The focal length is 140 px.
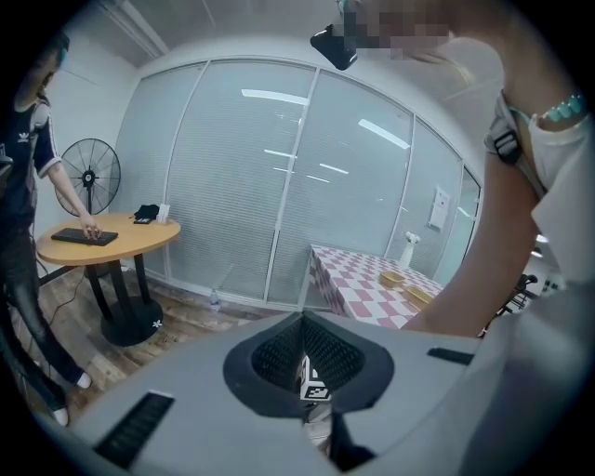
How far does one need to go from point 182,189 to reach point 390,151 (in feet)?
6.08

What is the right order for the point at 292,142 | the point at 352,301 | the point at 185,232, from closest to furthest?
the point at 352,301 < the point at 292,142 < the point at 185,232

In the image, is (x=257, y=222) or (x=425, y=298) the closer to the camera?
(x=425, y=298)

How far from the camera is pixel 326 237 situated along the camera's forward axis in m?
1.17

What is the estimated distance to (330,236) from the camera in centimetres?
116.7

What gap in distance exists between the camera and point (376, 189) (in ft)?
3.59

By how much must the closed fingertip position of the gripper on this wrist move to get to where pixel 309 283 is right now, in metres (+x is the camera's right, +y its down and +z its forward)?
(0.082, 0.336, 1.120)

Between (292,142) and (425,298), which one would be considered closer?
(425,298)

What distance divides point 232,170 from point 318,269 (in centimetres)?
96.0

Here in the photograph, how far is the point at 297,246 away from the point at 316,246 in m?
0.16

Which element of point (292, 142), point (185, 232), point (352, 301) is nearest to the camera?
point (352, 301)

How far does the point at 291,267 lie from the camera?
3.959ft

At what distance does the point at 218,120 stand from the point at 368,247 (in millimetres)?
1706

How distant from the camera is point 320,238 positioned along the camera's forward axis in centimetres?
116.3

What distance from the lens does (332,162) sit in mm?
1013

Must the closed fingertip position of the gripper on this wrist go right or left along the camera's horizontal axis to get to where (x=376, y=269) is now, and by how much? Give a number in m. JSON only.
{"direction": "right", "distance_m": 0.512}

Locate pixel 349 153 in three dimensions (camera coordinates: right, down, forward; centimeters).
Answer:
(40.7, -70.4, 100.3)

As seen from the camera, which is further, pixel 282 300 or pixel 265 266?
pixel 282 300

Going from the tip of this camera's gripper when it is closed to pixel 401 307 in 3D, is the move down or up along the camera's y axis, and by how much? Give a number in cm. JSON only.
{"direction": "down", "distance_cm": 21.5}

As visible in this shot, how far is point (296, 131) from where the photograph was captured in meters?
0.93

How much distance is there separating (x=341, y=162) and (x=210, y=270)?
4.821 feet

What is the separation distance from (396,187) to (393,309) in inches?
44.89

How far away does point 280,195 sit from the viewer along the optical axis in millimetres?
1049

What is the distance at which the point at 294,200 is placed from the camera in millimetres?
1066

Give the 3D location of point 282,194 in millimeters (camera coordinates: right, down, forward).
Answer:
(-131, -350, 1048)

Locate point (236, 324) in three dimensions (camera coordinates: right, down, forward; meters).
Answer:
(-0.510, 0.695, 0.988)

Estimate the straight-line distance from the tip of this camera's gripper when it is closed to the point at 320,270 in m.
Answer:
0.68
